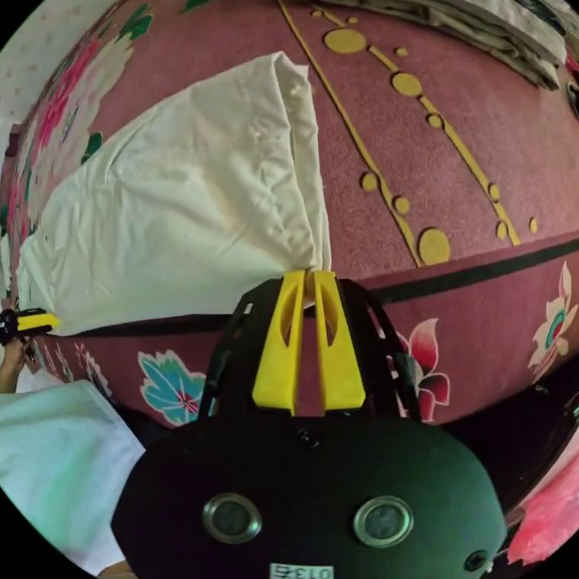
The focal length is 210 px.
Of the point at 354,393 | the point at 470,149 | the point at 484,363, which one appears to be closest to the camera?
the point at 354,393

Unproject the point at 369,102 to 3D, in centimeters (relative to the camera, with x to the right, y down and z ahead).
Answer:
(8.2, -19.8, 16.2)

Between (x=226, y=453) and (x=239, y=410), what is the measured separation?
0.016 m

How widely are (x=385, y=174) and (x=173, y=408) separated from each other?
1.519ft

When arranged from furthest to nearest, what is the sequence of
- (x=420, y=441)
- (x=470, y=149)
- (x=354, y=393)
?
1. (x=470, y=149)
2. (x=354, y=393)
3. (x=420, y=441)

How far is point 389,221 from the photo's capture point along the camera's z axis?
0.610ft

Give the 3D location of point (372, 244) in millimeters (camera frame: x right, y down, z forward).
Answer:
(81, -43, 194)

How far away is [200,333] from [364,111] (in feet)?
1.043

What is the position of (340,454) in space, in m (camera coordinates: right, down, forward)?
(0.011, 0.041, 0.043)

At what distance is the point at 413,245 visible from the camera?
184 mm

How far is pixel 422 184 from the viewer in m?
0.169

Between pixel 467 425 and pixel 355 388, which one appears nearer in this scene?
pixel 355 388

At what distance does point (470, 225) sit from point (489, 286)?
7.3 cm

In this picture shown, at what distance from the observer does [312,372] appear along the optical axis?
0.237m

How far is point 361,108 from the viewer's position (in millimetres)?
166

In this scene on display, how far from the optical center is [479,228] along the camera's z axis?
6.36 inches

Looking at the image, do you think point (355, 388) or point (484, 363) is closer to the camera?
point (355, 388)

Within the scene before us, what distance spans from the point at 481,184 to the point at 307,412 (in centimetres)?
34.1

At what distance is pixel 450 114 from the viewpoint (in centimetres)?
14.0

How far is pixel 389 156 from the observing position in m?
0.172

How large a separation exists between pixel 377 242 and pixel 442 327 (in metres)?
0.120

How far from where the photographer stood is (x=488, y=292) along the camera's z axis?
0.567ft
